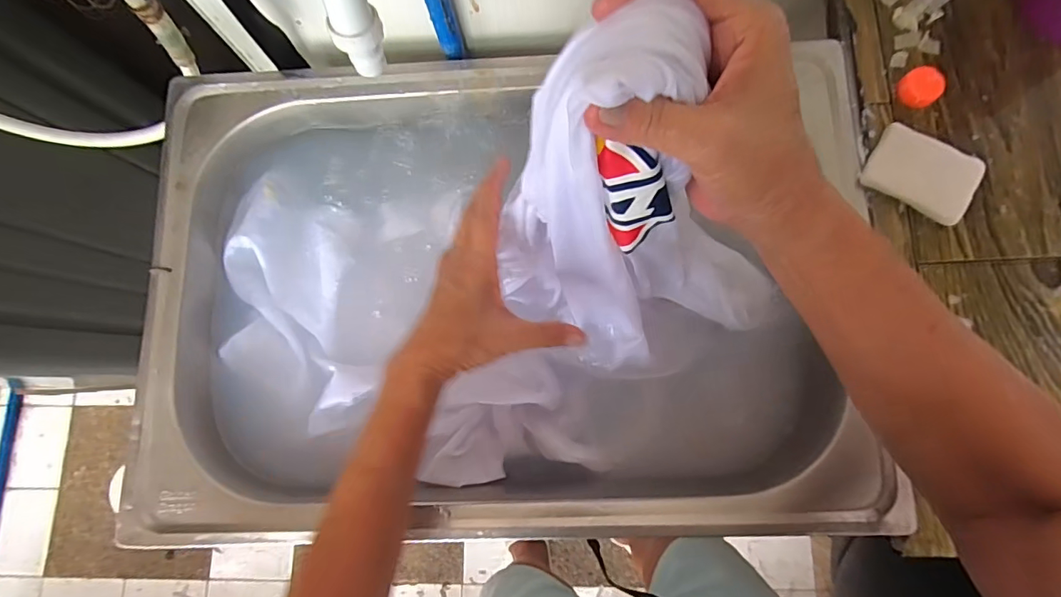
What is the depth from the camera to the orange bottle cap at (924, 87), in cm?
41.1
